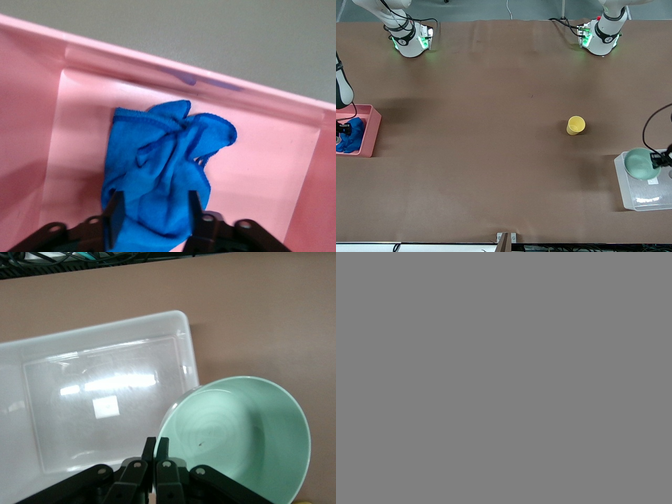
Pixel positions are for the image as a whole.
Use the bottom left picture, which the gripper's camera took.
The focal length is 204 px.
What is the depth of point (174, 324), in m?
0.315
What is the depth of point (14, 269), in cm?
39.2
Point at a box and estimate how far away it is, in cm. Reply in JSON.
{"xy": [105, 330], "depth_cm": 29.4}
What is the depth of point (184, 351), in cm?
36.9
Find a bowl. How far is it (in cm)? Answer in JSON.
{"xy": [241, 436], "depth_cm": 19.2}
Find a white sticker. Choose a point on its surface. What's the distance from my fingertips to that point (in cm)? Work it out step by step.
Where the fingertips would meet: pixel (156, 457), depth ≈ 16.4 cm
White sticker: pixel (105, 407), depth ≈ 37.4 cm
Forward = object depth − fingertip depth = 37.4 − 16.4 = 21.0 cm
Right of the fingertips ≈ -10.7 cm
Down from the fingertips ≈ -1.3 cm
Distance = √(forward² + right² + down²) = √(21.0² + (-10.7)² + (-1.3)²) = 23.6 cm
